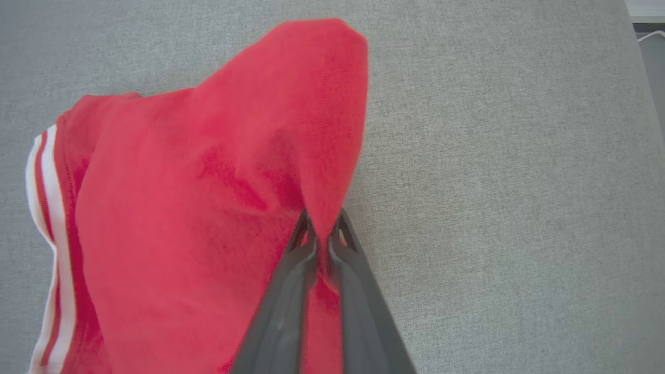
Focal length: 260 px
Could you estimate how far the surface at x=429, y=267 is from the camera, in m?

~0.170m

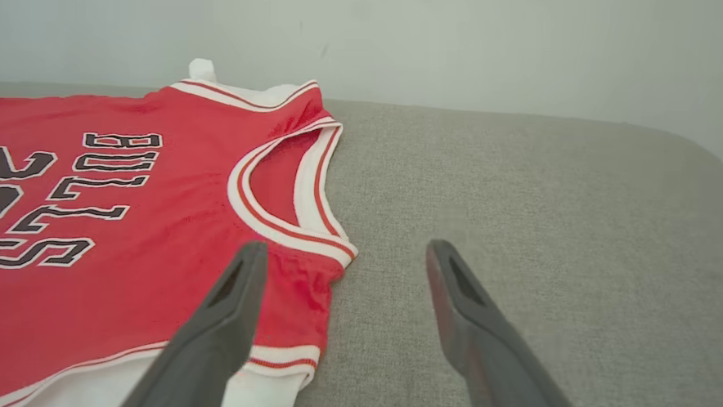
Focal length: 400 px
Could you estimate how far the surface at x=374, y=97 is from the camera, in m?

~0.606m

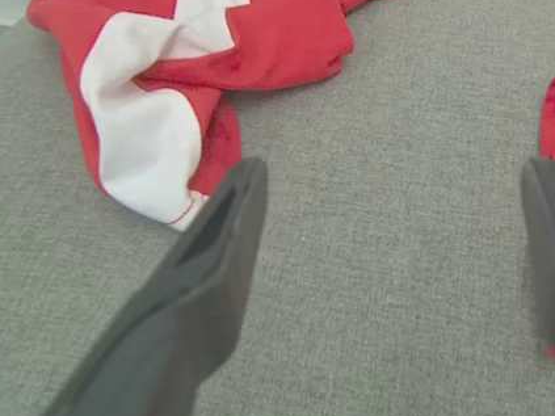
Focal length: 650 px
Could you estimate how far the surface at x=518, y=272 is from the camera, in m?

~0.207m

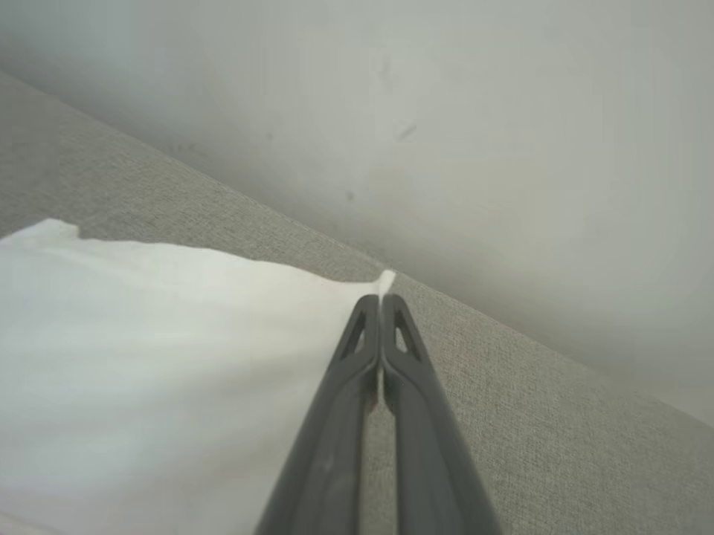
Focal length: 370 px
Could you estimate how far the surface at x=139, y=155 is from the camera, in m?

~0.221m

